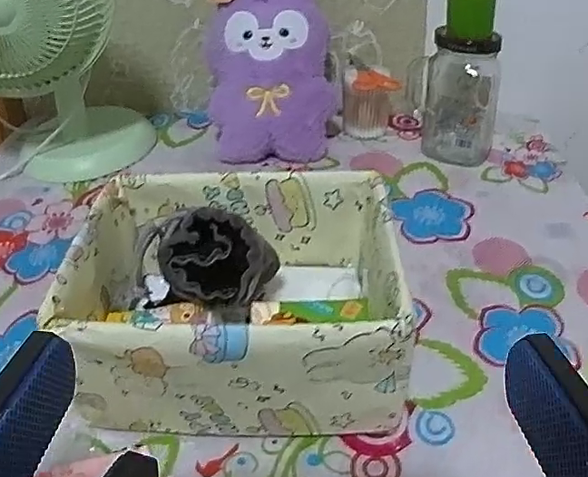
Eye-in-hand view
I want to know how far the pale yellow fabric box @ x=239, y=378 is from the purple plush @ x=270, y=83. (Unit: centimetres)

The distance is about 36.9 cm.

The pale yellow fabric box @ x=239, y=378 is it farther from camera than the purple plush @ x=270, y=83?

No

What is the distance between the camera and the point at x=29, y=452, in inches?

The point at x=29, y=452 sits about 3.6 in away.

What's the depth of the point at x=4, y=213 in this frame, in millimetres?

The camera is 530 mm from the point at x=4, y=213.

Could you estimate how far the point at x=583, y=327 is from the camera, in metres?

Roughly 0.384 m from the viewpoint.

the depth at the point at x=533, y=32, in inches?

I'd estimate 24.7 in.

